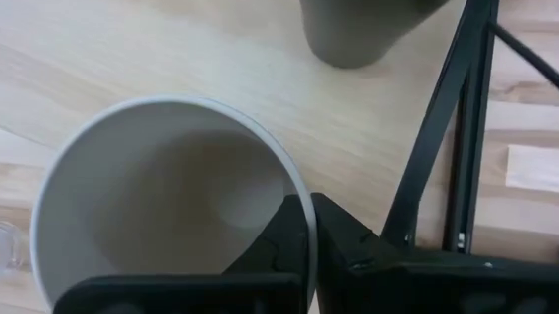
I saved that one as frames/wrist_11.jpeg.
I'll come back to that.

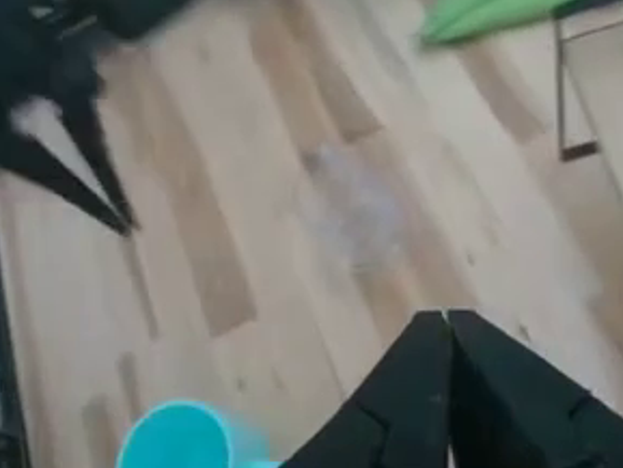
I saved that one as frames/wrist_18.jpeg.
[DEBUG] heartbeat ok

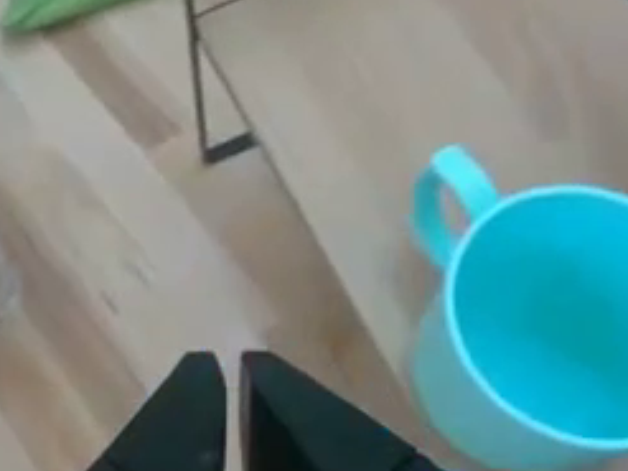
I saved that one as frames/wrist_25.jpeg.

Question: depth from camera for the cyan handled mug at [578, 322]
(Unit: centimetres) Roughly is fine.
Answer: Close to 33 cm.

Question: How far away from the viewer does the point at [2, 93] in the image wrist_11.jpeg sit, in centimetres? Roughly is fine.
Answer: Roughly 23 cm.

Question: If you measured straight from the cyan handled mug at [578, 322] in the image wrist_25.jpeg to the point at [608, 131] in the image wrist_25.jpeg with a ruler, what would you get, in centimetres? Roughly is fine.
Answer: My estimate is 12 cm.

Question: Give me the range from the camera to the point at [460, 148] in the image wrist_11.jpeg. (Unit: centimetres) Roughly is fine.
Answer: The camera is 34 cm from the point at [460, 148] in the image wrist_11.jpeg.

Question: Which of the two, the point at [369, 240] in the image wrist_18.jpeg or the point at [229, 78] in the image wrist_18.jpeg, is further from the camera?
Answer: The point at [229, 78] in the image wrist_18.jpeg is more distant.

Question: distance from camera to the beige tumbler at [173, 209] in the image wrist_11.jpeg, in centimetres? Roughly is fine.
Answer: About 15 cm from the camera.

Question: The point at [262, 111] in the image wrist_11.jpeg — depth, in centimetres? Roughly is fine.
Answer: 22 cm or so.

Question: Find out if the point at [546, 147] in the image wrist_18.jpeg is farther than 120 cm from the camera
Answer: no

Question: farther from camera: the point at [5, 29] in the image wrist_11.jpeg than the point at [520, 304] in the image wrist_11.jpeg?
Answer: yes

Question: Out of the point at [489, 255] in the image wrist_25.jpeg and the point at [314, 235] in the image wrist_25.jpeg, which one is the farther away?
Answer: The point at [314, 235] in the image wrist_25.jpeg lies farther out.

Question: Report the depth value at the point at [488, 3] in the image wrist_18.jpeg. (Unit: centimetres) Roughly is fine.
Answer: Depth: 66 cm.

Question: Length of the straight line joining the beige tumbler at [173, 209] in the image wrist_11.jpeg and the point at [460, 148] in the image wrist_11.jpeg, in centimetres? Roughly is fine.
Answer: About 30 cm apart.

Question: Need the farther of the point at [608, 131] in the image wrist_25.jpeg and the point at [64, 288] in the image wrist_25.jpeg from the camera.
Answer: The point at [64, 288] in the image wrist_25.jpeg.

